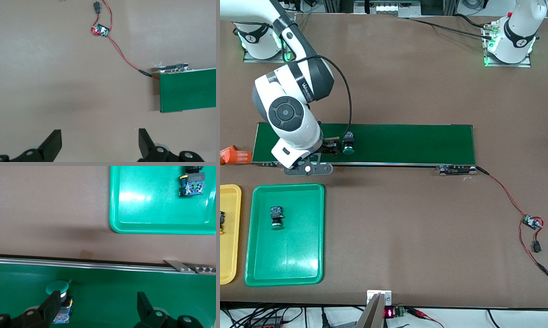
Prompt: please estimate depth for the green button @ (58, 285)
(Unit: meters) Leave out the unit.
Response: 0.245

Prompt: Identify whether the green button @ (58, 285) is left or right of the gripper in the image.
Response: left

